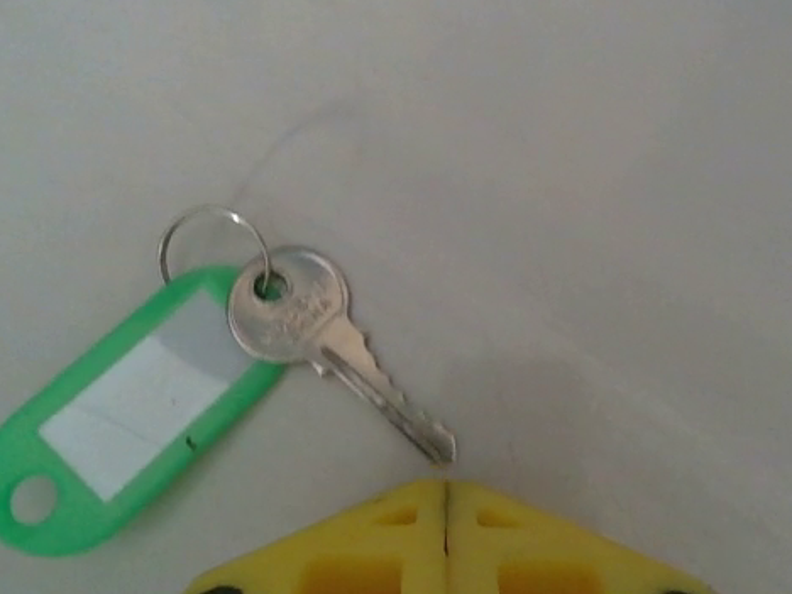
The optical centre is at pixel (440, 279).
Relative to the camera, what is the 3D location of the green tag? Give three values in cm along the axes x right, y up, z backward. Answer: (-4.6, -2.1, -9.6)
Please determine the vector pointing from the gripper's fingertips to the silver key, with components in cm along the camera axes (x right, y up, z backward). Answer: (-2.2, 2.7, -0.6)
